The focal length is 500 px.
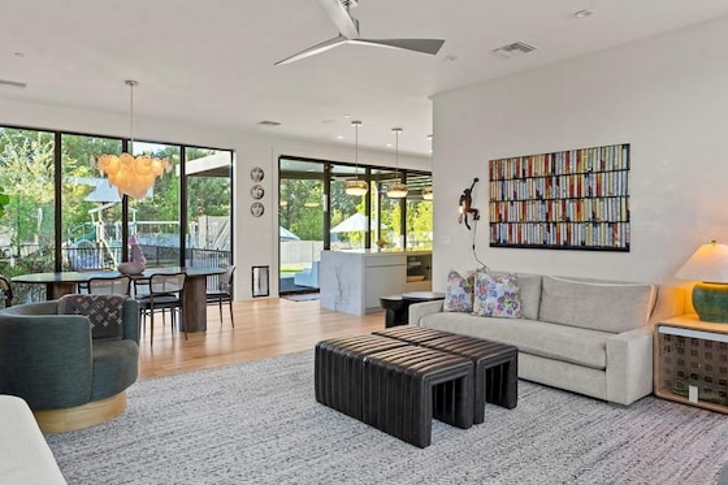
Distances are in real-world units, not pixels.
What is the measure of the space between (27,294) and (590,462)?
6986mm

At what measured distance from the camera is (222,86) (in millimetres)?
5742

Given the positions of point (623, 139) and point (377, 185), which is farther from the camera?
point (377, 185)

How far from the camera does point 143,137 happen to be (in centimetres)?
749

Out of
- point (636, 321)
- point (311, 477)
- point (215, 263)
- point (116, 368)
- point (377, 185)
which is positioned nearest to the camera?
point (311, 477)

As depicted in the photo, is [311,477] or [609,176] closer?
[311,477]

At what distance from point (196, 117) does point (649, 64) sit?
19.2 feet

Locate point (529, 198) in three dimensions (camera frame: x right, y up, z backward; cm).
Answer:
(170, 46, -519)

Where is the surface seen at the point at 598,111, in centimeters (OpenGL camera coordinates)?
(217, 122, -466)

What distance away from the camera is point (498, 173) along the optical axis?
18.0 feet

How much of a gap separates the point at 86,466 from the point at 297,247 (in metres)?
6.95

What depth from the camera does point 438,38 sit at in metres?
4.34

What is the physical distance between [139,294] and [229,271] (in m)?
1.07

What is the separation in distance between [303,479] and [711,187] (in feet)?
12.3

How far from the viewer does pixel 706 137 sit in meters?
4.02

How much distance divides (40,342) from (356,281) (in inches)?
190

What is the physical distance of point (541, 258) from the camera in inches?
202

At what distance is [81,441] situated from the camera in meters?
2.97

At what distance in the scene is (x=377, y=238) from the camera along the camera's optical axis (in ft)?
35.6

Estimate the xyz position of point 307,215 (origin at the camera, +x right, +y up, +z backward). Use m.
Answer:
(-1.10, 0.53, -9.64)

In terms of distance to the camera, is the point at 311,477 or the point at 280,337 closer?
the point at 311,477

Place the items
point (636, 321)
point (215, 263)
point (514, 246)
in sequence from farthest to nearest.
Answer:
1. point (215, 263)
2. point (514, 246)
3. point (636, 321)

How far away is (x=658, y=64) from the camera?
4.28m
